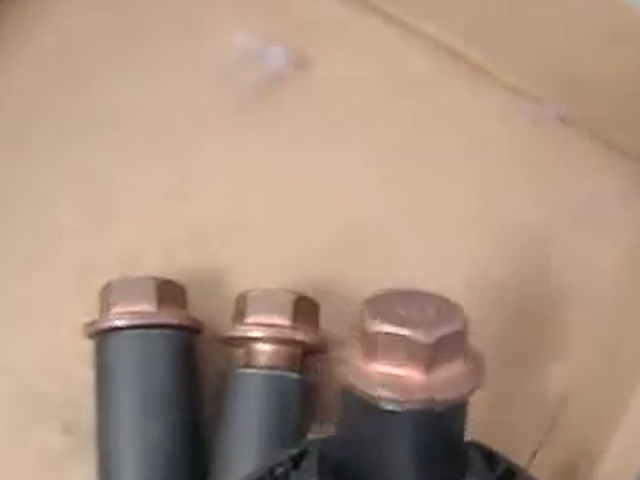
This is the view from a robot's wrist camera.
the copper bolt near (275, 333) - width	0.018m
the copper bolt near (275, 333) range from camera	0.162m
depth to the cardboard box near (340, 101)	0.193m
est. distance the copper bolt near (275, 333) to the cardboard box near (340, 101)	0.064m
